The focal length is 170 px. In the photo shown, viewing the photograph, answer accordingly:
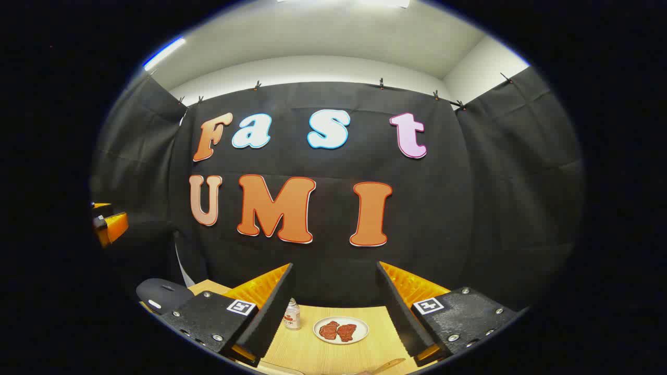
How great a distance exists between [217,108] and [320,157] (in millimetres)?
873

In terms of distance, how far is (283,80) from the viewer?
89.9 centimetres

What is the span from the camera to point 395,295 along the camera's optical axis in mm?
84

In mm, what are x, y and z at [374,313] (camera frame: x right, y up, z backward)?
(182, -626, -543)

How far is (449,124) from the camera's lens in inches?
29.94

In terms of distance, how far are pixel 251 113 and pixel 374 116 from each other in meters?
0.676

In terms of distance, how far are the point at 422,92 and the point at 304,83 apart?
81.9cm

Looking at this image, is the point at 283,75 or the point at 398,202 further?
the point at 283,75

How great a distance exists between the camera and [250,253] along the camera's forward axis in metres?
0.689

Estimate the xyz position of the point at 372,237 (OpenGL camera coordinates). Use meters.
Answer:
(0.168, -0.229, -0.687)

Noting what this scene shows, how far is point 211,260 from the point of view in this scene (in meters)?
0.696

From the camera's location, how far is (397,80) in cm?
91.2

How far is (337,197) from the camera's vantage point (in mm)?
709

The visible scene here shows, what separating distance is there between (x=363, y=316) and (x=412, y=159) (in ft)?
2.801

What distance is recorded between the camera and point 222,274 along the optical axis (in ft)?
2.247

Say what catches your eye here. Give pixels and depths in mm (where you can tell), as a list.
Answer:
- small bottle (292, 314): 392 mm
- plate (341, 330)

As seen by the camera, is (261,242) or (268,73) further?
(268,73)
